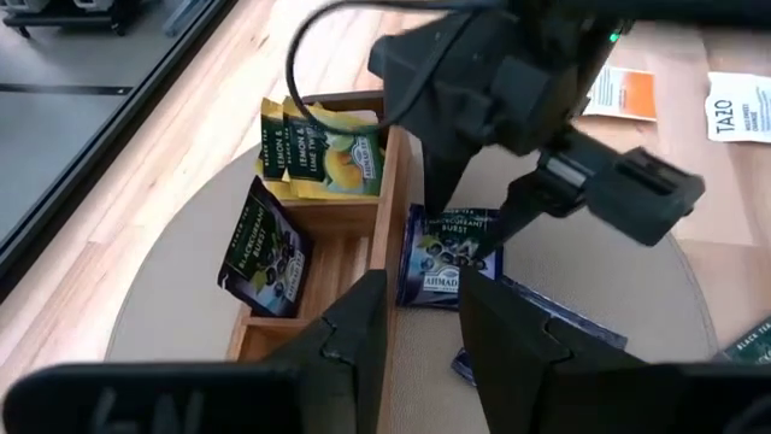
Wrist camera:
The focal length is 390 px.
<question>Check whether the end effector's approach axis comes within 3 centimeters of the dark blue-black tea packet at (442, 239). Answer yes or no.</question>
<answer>no</answer>
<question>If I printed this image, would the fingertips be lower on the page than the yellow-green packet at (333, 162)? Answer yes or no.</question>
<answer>yes</answer>
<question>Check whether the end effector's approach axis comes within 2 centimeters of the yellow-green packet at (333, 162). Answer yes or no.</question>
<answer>no</answer>
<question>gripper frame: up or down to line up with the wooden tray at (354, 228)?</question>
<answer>down</answer>
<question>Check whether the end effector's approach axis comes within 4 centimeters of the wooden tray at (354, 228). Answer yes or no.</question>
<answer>no</answer>
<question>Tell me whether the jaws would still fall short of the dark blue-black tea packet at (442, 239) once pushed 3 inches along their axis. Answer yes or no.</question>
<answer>yes</answer>
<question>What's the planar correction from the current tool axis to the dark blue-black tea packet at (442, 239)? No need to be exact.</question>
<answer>3 centimeters right / 4 centimeters down</answer>
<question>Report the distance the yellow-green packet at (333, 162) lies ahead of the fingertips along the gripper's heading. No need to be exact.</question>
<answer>15 centimeters</answer>
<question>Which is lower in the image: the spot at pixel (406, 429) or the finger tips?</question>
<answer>the spot at pixel (406, 429)</answer>
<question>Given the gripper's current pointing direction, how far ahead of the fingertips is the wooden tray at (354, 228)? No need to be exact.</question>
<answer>15 centimeters</answer>
